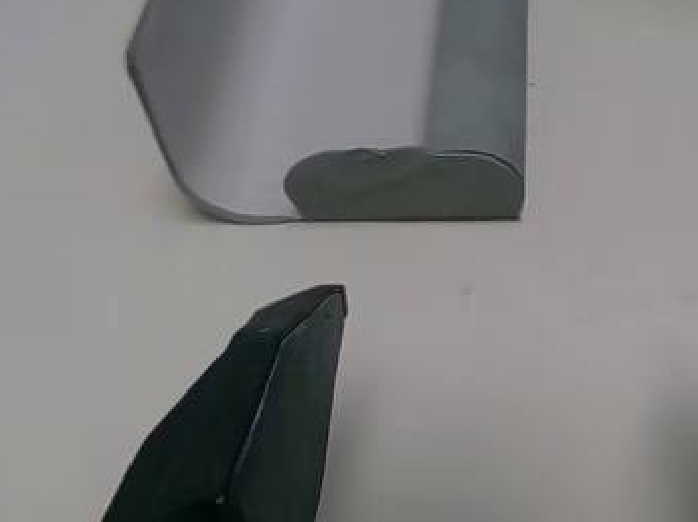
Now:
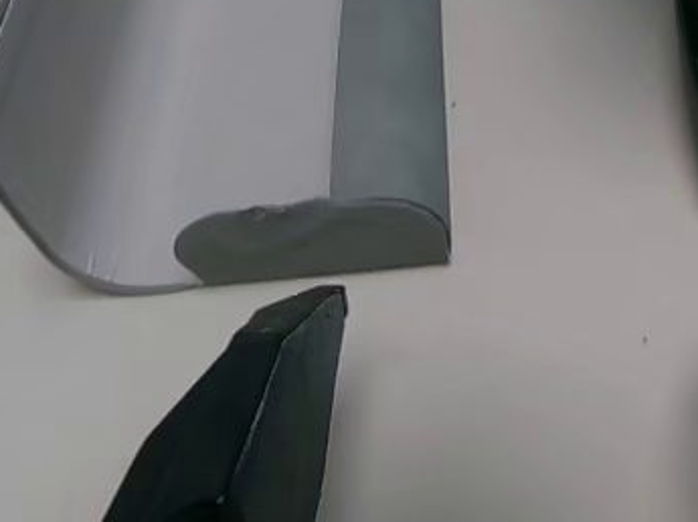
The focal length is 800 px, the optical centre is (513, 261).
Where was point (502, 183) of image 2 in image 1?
[572, 154]
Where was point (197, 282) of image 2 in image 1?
[298, 216]
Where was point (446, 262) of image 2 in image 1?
[517, 218]
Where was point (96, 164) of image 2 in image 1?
[219, 107]
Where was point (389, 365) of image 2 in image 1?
[462, 298]
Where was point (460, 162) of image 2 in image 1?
[535, 134]
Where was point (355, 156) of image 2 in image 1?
[449, 114]
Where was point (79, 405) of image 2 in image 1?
[190, 310]
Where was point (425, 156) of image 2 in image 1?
[509, 121]
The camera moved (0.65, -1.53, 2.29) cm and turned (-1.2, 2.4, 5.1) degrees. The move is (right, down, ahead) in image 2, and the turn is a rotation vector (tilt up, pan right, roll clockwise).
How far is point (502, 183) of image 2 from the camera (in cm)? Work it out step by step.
Match in image 1: (572, 154)
Lens distortion: small
Without the rotation = (572, 154) rotated by (1.2, -2.4, -5.1) degrees = (528, 134)
Shift in y = 134 − 183 = -49 px
Pixels from centre = 134 − 261 = -127 px
Depth = (focal length × move down − pixels from centre × move ahead) ÷ shift = (800 × (-1.53) − (-127) × 2.29) ÷ (-49) = (-1224 − (-290.83)) ÷ (-49) = -933.17 ÷ (-49) = 19.0 cm
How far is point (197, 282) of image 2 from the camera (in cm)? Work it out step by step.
Match in image 1: (298, 216)
Lens distortion: small
Without the rotation = (298, 216) rotated by (1.2, -2.4, -5.1) degrees = (257, 220)
Shift in y = 220 − 282 = -62 px
Pixels from centre = 220 − 261 = -41 px
Depth = (focal length × move down − pixels from centre × move ahead) ÷ shift = (800 × (-1.53) − (-41) × 2.29) ÷ (-62) = (-1224 − (-93.89)) ÷ (-62) = -1130.11 ÷ (-62) = 18.2 cm
